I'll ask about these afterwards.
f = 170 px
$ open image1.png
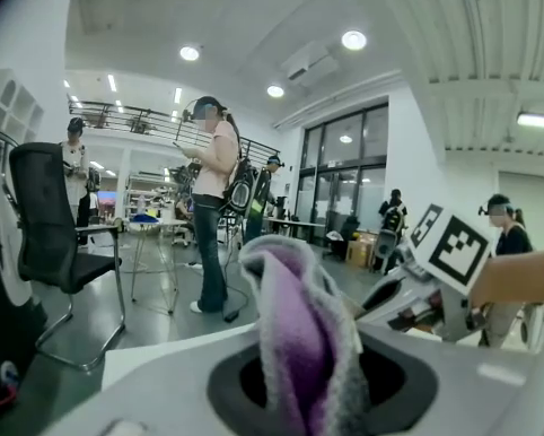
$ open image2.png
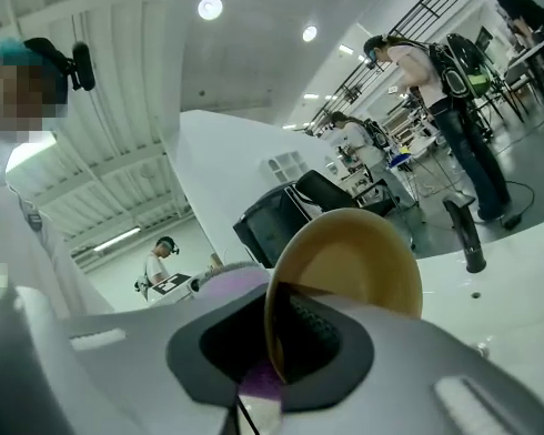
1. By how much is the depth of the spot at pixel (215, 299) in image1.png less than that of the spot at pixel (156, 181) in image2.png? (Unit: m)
1.60m.
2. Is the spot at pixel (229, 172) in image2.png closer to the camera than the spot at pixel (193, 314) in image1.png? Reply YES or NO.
NO.
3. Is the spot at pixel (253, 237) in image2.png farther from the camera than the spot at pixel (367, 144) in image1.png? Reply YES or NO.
NO.
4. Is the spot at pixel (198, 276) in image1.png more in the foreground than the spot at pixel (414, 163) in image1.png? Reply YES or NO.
YES.
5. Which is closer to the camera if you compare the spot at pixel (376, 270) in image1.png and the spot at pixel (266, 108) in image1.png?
The spot at pixel (376, 270) in image1.png.
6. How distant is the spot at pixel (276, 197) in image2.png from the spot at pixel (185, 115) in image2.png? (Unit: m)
About 2.86m.
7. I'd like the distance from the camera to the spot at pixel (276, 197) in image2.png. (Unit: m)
About 1.49m.
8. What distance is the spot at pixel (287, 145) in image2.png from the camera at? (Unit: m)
About 3.74m.
